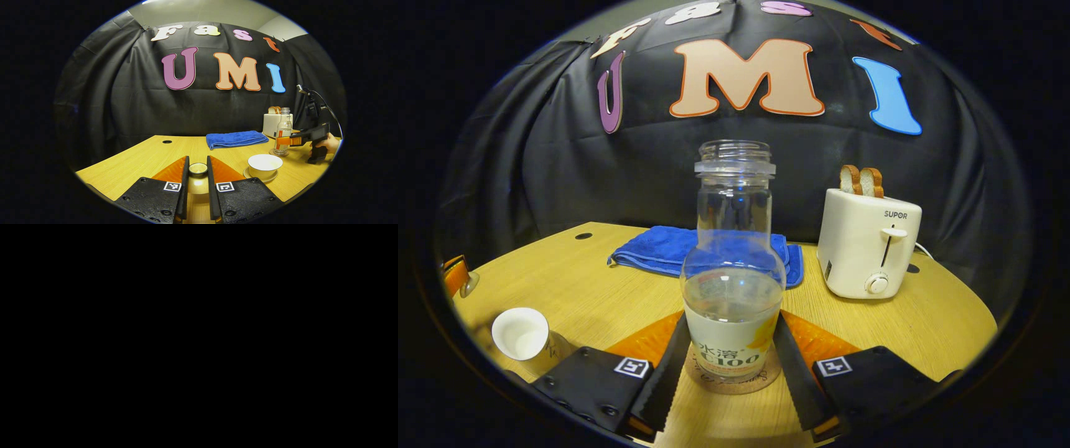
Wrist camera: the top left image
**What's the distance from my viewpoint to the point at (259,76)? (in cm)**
57.6 cm

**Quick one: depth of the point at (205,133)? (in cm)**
63.3 cm

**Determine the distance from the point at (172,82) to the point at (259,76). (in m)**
0.603 m

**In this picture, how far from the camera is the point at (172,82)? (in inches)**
23.2 in

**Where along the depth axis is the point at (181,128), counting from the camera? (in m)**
0.638 m

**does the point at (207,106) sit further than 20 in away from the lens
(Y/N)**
Y

